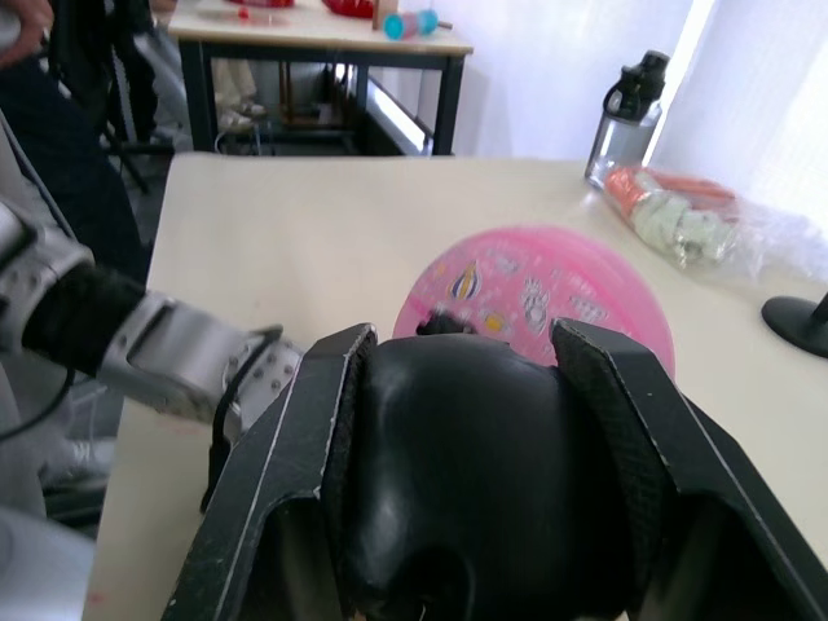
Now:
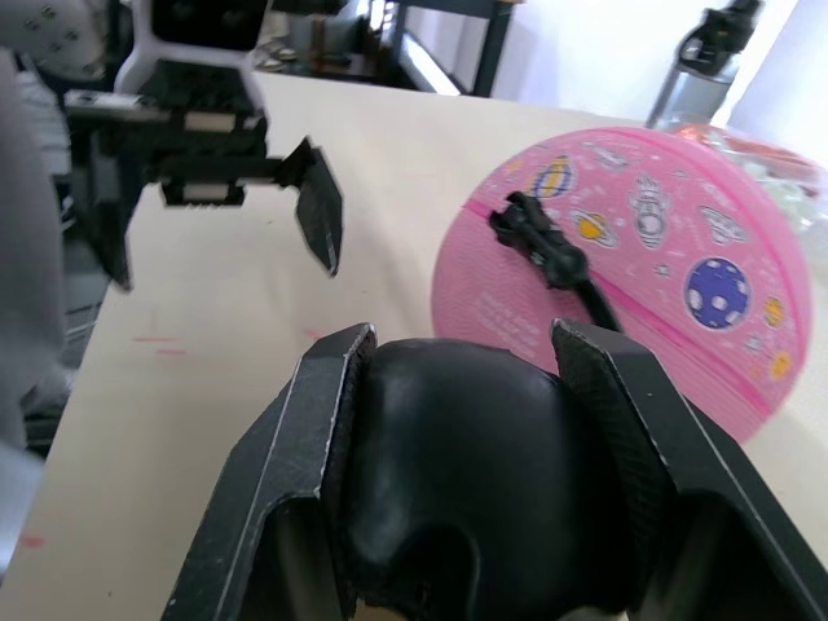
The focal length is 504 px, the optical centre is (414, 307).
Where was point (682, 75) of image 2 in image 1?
[611, 123]
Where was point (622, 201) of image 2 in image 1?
[515, 298]
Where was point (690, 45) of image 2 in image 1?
[614, 97]
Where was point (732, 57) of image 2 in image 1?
[652, 104]
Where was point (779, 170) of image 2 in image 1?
[700, 202]
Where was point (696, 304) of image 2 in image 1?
hidden
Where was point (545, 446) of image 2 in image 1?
on the gripper
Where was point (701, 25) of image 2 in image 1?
[620, 81]
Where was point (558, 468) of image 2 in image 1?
on the gripper
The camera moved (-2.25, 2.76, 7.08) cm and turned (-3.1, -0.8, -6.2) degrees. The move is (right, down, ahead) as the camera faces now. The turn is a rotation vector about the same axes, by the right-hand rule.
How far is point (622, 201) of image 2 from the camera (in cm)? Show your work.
In image 1: (515, 298)
Lens distortion: small
Without the rotation = (515, 298) rotated by (3.1, 0.8, 6.2) degrees = (524, 282)
Parallax in x = 524 − 622 = -98 px
Pixels from centre = 524 − 414 = 110 px
Depth = (focal length × move right − pixels from centre × move ahead) / parallax = (504 × (-2.25) − 110 × 7.08) / (-98) = (-1134 − 778.8) / (-98) = -1912.8 / (-98) = 19.5 cm
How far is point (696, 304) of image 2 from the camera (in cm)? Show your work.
In image 1: hidden, so can't triangulate
Depth ≈ 18.2 cm
